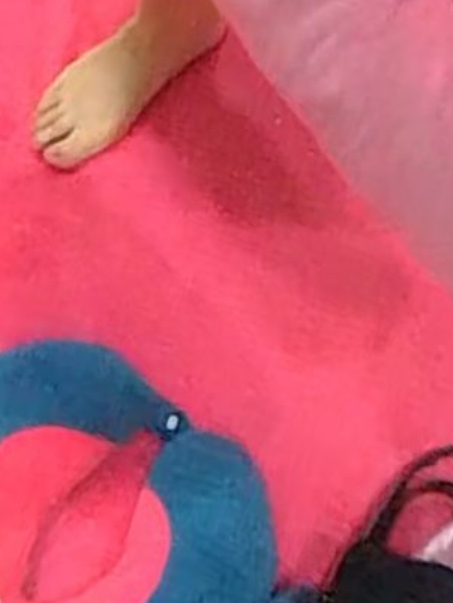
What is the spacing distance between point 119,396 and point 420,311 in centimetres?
27.6

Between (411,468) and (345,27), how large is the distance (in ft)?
1.65

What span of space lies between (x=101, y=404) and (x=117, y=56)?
1.062ft

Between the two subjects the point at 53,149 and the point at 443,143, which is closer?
the point at 443,143

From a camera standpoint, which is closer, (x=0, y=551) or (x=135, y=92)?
(x=0, y=551)

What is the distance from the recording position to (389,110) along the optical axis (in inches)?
17.61

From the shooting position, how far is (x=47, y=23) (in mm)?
980

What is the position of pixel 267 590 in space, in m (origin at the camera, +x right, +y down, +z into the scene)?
(0.031, 0.213, 0.782)

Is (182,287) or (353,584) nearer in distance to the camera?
(353,584)

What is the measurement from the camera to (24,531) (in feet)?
2.59

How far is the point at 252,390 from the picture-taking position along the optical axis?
88.7 centimetres

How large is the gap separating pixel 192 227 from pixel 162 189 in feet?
0.15

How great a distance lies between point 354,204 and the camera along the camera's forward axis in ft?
3.05

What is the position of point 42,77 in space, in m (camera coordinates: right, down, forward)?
(-0.183, -0.222, 0.968)

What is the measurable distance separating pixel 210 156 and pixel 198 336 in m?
0.17

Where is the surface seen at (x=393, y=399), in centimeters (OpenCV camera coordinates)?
(14.4, 8.3, 87.8)

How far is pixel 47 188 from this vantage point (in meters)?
0.94

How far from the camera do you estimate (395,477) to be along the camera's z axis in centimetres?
85.8

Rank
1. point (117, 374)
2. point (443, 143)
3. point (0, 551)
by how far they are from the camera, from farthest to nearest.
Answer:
1. point (117, 374)
2. point (0, 551)
3. point (443, 143)

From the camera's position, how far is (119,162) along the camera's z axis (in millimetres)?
944

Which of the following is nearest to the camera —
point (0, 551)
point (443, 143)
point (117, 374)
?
point (443, 143)

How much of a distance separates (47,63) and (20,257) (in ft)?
0.67

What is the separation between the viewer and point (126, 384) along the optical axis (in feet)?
2.85
